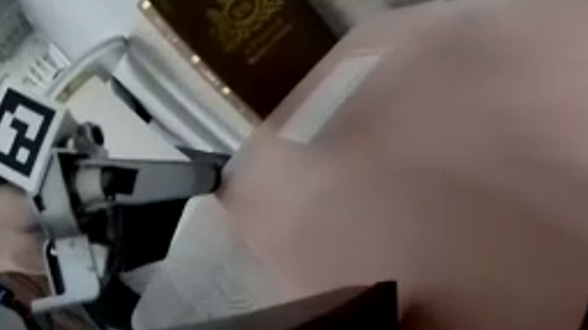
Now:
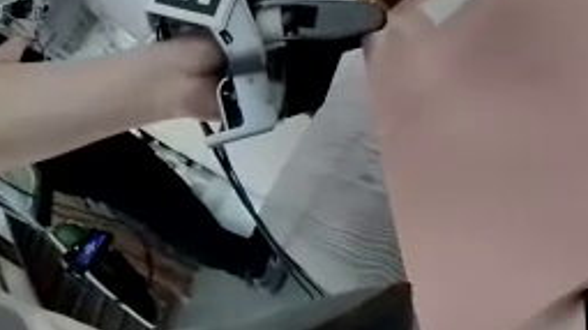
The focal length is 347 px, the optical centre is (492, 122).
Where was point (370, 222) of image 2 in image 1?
out of view
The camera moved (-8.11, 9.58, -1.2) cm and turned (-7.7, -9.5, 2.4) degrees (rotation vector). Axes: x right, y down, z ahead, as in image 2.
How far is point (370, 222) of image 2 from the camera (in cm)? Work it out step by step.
In image 1: out of view, so can't triangulate
Depth ~ 26.2 cm
